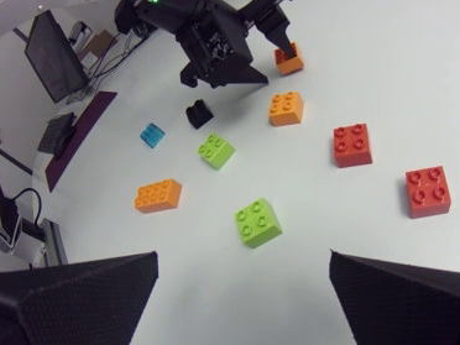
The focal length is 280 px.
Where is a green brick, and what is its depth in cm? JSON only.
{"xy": [260, 230], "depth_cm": 23.3}
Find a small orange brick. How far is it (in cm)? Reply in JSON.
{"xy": [157, 194], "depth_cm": 33.2}
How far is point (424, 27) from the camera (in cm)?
26.5
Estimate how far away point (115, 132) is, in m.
0.566
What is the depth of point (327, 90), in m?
0.298
